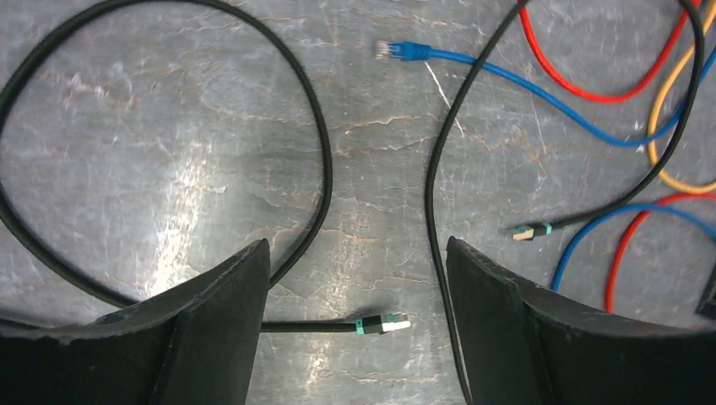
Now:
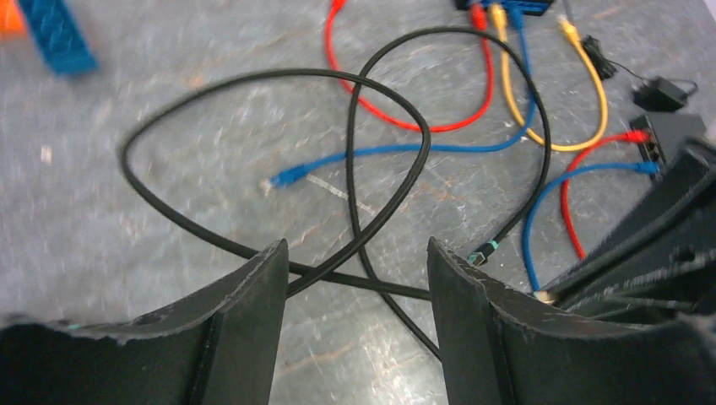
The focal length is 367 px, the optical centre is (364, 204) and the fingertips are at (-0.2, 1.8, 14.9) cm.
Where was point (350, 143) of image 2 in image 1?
[485, 54]
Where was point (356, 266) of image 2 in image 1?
[419, 176]
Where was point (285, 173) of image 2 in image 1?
[409, 45]
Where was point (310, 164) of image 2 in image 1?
[436, 50]
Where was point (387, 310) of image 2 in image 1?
[423, 229]
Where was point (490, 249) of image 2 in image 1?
[541, 231]
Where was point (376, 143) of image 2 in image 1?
[507, 68]
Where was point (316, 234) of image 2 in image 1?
[402, 123]
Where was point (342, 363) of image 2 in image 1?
[360, 250]
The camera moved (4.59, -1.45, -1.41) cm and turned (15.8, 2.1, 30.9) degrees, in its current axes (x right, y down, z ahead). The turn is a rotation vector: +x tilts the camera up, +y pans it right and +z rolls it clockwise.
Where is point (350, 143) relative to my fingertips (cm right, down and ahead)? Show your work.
Match in image 1: (485, 54)
Lens distortion: small
Corrected for the turn = (485, 54) rotated by (-15.8, -2.1, -30.9) degrees = (401, 126)
Parallax in x = 401 - 350 = 51 px
Pixels from centre = 401 - 364 = 37 px
Depth = (focal length × move right - pixels from centre × move ahead) / parallax = (367 × 4.59 - 37 × (-1.41)) / 51 = (1684.53 - (-52.17)) / 51 = 1736.7 / 51 = 34.1 cm
Right of the camera = (x - centre x) × depth / focal length = (350 - 364) × 34.1 / 367 = -1.3 cm
Down from the camera = (y - centre y) × depth / focal length = (143 - 204) × 34.1 / 367 = -5.7 cm
From the fingertips = (right, down, depth) - fingertips = (-1.3, -5.7, 34.1) - (-0.2, 1.8, 14.9) = (-1.1, -7.5, 19.2) cm
Between the fingers? no
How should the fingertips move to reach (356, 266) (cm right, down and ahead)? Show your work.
Match in image 1: (419, 176)
Lens distortion: small
Corrected for the turn = (419, 176) rotated by (-15.8, -2.1, -30.9) degrees = (411, 252)
Parallax in x = 411 - 356 = 55 px
Pixels from centre = 411 - 364 = 47 px
Depth = (focal length × move right - pixels from centre × move ahead) / parallax = (367 × 4.59 - 47 × (-1.41)) / 55 = (1684.53 - (-66.27)) / 55 = 1750.8 / 55 = 31.8 cm
Right of the camera = (x - centre x) × depth / focal length = (356 - 364) × 31.8 / 367 = -0.7 cm
Down from the camera = (y - centre y) × depth / focal length = (266 - 204) × 31.8 / 367 = 5.4 cm
From the fingertips = (right, down, depth) - fingertips = (-0.7, 5.4, 31.8) - (-0.2, 1.8, 14.9) = (-0.5, 3.6, 16.9) cm
Between the fingers? no
